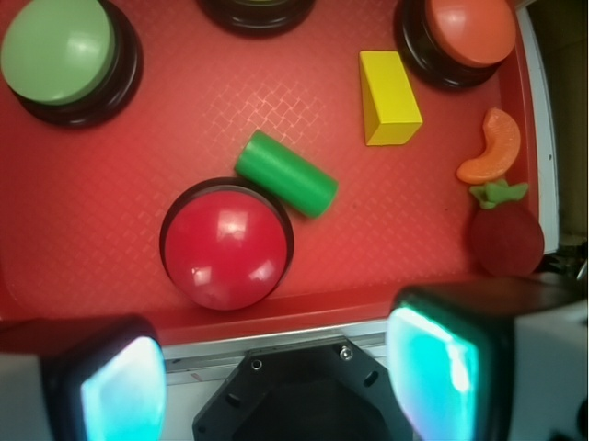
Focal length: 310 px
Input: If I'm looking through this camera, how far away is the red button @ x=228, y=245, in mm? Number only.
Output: 167
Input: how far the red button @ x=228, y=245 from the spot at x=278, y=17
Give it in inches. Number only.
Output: 5.7
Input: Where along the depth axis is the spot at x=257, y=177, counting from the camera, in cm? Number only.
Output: 17.8
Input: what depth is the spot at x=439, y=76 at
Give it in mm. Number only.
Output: 200
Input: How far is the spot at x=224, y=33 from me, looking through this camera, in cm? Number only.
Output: 19.0
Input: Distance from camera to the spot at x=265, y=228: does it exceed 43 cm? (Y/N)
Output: N.
